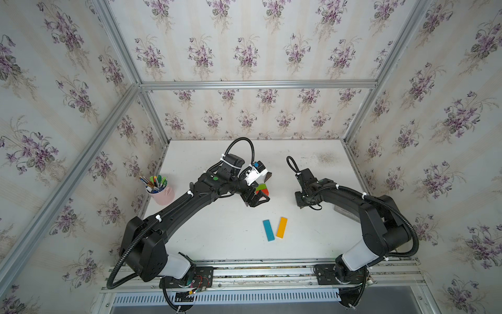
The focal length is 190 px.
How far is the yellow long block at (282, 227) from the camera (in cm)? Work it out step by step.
Opposite edges: (279, 237), (284, 217)
Actual size ≈ 9.0 cm
Size in pixels = √((284 - 279)² + (237 - 217)²) = 21 px
Depth = focal length × actual size / size in pixels = 190 × 9.0 / 21 = 81.4 cm
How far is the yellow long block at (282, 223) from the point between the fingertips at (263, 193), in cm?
22.6
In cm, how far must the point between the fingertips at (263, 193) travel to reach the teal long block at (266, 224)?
19.6
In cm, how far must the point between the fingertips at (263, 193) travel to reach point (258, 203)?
7.8
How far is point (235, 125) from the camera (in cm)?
118.2
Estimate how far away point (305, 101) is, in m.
1.073
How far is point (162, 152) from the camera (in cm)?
121.3
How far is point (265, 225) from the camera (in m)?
0.868
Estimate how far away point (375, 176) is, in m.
1.032
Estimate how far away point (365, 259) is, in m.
0.545
